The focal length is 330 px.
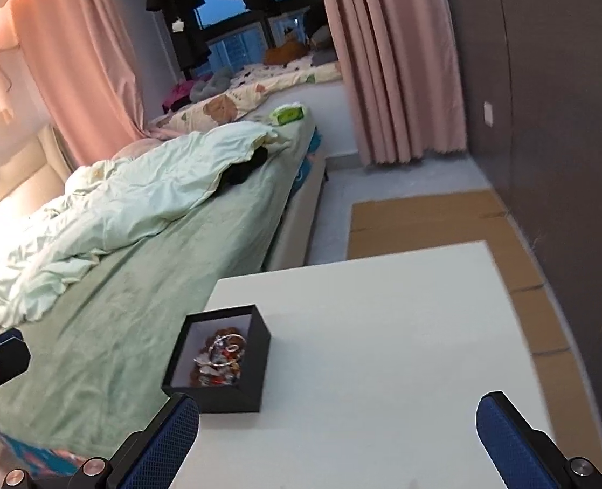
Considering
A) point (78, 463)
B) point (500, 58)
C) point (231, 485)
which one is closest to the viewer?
point (231, 485)

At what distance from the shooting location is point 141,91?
5.988ft

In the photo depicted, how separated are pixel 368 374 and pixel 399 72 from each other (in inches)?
63.63

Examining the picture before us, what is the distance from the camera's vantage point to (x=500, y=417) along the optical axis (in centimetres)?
7.6

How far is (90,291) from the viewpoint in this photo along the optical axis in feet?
2.493

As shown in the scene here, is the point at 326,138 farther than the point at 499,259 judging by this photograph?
Yes

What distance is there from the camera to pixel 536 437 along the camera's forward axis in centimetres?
6.2

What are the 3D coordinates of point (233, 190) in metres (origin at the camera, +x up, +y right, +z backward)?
(0.166, -0.203, -0.977)

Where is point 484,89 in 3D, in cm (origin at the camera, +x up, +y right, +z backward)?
(73.7, 78.2, -121.0)

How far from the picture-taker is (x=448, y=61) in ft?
4.698

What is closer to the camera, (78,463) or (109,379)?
(78,463)

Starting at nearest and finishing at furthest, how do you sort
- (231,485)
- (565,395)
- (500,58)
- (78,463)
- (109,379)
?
(231,485) → (78,463) → (109,379) → (565,395) → (500,58)

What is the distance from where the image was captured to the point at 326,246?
1396 mm

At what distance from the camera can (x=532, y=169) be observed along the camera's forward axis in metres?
0.896

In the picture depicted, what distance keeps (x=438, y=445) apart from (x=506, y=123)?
4.066 ft

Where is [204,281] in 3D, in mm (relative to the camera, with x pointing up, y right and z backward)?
(-65, -183, -608)

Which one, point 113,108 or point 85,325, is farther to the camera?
point 113,108

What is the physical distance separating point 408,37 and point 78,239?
1.664 metres

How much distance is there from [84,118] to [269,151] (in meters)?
1.805

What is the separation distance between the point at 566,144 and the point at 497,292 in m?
0.617

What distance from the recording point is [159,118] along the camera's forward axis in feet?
6.874

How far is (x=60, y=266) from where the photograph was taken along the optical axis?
88.3cm

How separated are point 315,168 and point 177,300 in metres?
1.135
